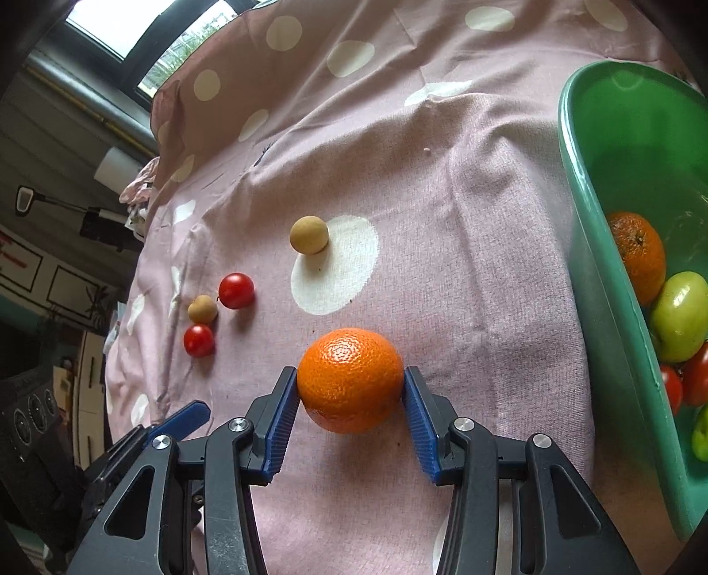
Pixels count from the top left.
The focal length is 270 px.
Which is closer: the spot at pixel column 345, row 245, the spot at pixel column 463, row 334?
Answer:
the spot at pixel column 463, row 334
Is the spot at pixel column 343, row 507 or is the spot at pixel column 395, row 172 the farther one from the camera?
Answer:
the spot at pixel column 395, row 172
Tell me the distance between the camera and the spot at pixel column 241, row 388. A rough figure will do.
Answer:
about 179 mm
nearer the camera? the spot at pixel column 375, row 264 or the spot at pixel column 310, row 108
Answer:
the spot at pixel column 375, row 264
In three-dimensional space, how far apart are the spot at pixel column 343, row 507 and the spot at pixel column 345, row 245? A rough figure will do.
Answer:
about 157 mm
